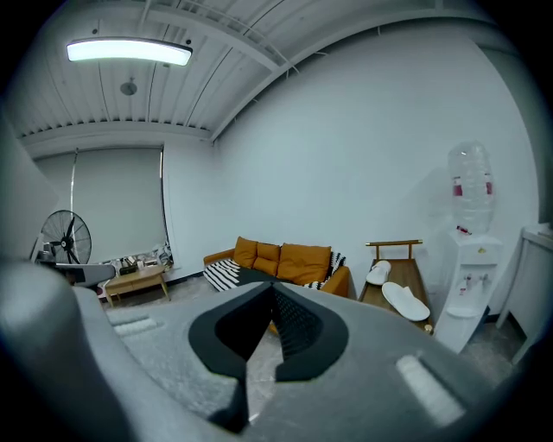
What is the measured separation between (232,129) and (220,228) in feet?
6.095

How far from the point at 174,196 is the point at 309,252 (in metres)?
2.286

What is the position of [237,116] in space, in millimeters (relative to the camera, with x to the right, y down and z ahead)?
(-641, -1740, 1865)

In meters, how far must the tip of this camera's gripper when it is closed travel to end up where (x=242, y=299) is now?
0.033

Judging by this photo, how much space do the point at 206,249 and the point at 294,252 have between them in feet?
5.998

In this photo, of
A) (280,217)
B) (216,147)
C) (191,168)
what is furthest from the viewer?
(216,147)

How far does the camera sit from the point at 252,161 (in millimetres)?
1696

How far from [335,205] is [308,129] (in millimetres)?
777

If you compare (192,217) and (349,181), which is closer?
(349,181)

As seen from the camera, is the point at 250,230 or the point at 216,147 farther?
the point at 216,147

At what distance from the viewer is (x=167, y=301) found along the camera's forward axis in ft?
4.338

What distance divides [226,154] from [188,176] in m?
0.807

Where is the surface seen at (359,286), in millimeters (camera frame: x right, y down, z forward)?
(737, 586, 946)

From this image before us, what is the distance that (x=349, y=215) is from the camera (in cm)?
98.0

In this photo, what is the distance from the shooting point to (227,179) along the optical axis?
219.0 centimetres

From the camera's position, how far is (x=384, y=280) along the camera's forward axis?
19.86 inches

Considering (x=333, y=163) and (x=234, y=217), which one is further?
(x=234, y=217)

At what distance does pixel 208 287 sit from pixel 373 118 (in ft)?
9.265

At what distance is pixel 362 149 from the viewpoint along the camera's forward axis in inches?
32.99

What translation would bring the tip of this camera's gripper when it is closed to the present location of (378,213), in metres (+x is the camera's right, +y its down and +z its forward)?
(0.780, -0.090, 0.718)

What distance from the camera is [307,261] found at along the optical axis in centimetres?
107.6

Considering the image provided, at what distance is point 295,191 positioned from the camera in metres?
1.304

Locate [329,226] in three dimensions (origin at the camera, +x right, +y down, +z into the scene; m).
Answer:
(0.485, 0.070, 1.107)

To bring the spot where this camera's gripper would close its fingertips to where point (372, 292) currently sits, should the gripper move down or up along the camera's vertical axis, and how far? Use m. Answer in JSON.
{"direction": "down", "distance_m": 0.287}

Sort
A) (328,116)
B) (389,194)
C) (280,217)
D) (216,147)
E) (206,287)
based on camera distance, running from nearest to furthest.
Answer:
(389,194) < (328,116) < (280,217) < (206,287) < (216,147)

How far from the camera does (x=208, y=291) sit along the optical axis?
169.4 centimetres

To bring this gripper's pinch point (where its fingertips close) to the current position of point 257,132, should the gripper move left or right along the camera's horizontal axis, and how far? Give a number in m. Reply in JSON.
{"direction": "left", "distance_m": 0.219}
